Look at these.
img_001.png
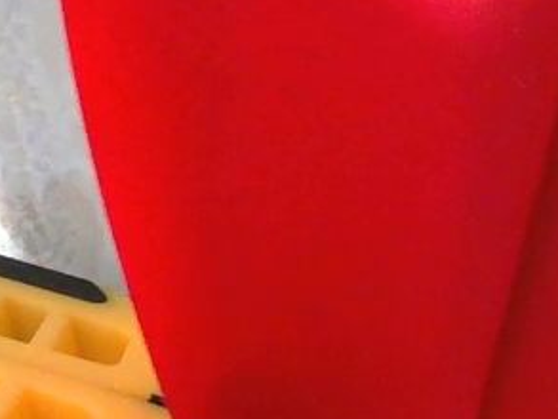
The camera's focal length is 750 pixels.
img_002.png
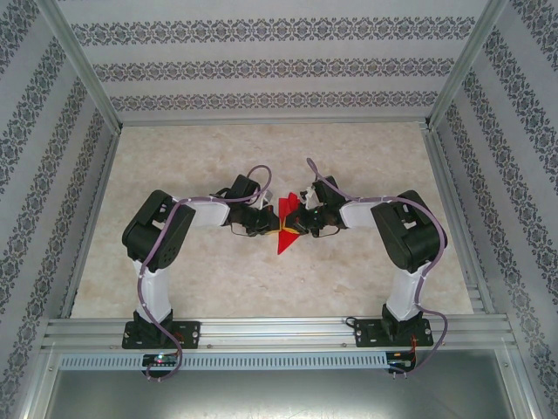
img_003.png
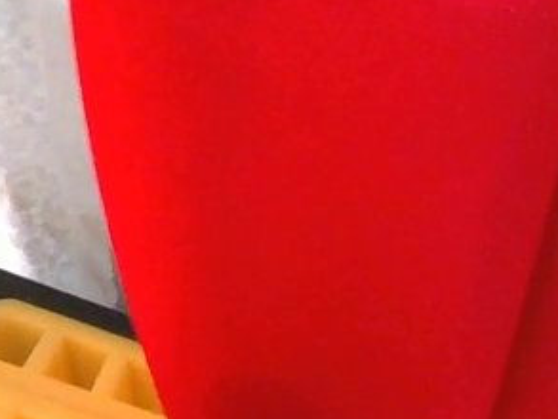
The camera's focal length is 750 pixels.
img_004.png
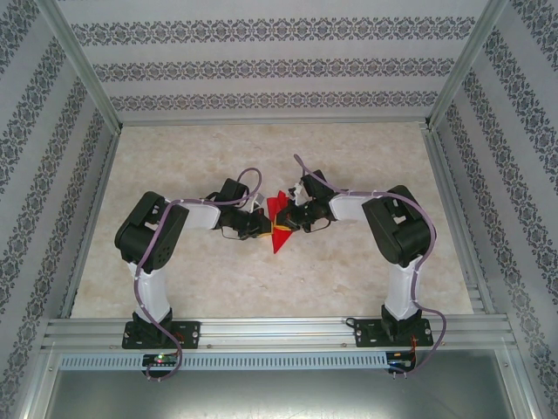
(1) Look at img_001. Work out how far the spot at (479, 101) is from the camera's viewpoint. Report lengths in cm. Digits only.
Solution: 7.2
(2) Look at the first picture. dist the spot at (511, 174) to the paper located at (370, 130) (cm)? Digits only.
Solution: 1.4
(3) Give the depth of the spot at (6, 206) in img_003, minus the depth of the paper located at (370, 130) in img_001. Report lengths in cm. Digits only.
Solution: 10.4
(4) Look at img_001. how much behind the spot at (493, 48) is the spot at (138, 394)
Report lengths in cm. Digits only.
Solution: 3.0
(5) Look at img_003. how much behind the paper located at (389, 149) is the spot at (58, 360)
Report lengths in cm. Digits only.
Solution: 3.8
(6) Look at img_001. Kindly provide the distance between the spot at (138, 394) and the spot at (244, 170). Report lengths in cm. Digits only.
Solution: 4.3
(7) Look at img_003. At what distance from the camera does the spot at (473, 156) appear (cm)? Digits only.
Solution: 7.5
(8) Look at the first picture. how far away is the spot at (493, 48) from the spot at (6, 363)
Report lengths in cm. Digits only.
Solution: 7.2
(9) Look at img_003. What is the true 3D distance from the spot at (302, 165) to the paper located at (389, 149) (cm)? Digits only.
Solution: 0.9
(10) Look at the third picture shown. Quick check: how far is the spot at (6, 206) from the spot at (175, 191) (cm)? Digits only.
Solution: 12.0
